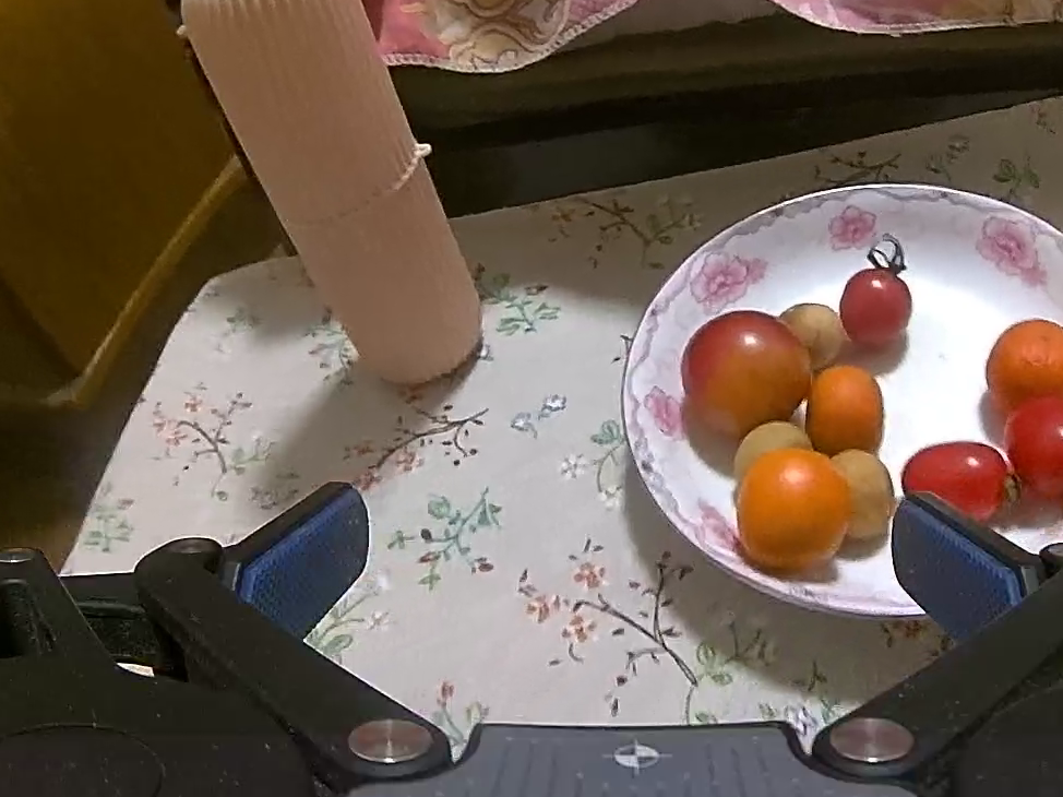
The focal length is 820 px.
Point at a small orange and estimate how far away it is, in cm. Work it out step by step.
Position in the image: (791, 507)
Edges: (794, 449), (794, 571)
Size in the image = 571 - 449 = 122 px
Actual size ~ 3.4 cm
Depth = focal length * actual size / size in the image = 820 * 3.4 / 122 = 22.9 cm
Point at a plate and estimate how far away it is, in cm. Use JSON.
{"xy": [986, 265], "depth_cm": 29.8}
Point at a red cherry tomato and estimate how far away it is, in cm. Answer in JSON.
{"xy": [962, 472], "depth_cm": 22.6}
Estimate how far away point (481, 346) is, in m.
0.345
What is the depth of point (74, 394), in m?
0.581
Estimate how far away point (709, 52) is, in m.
0.346
